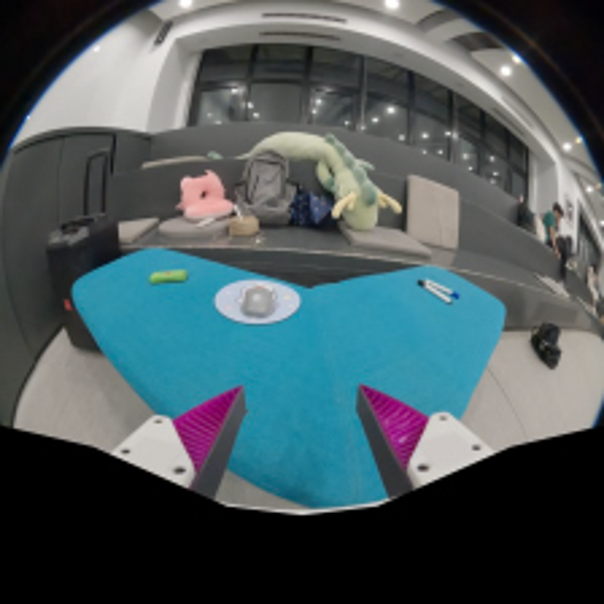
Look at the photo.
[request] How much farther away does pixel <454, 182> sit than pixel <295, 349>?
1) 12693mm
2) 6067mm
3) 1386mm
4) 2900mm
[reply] 3)
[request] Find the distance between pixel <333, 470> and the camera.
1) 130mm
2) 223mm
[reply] 2)
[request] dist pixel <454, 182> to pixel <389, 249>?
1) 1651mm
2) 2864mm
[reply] 1)
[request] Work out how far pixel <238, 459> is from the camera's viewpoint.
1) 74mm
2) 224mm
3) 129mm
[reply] 2)
